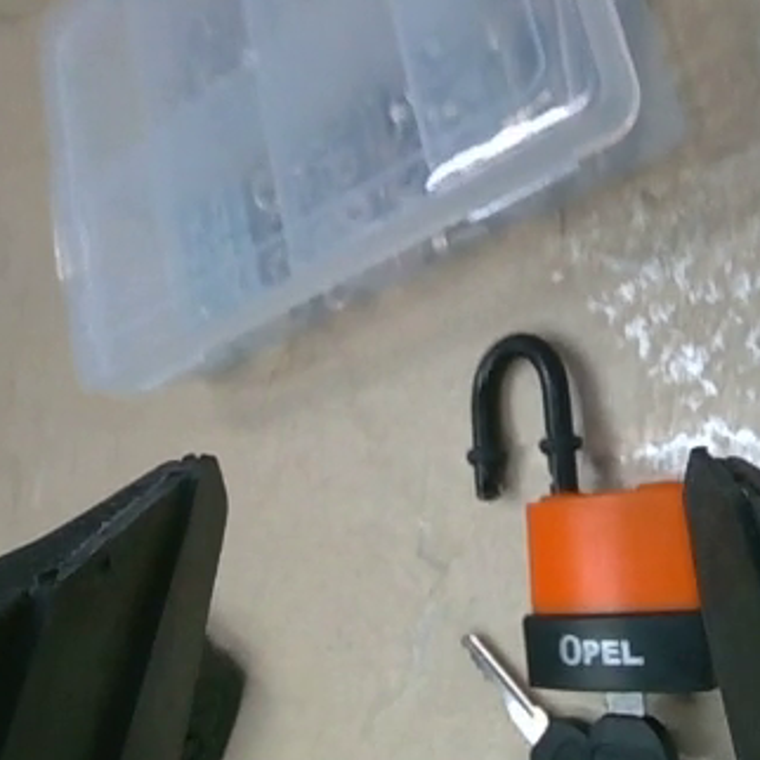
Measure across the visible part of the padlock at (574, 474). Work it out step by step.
Physical size ≈ 8.5 cm
Endpoints: (535, 335), (636, 692)
Apparent size = √((636 − 535)² + (692 − 335)²) = 371 px
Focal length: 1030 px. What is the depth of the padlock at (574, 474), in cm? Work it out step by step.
Distance = focal length × physical size / apparent size = 1030 × 8.5 / 371 = 23.6 cm
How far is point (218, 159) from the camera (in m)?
0.29
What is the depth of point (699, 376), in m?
0.23
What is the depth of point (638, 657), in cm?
21.1
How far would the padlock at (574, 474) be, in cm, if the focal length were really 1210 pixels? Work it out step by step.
Distance = focal length × physical size / apparent size = 1210 × 8.5 / 371 = 27.7 cm
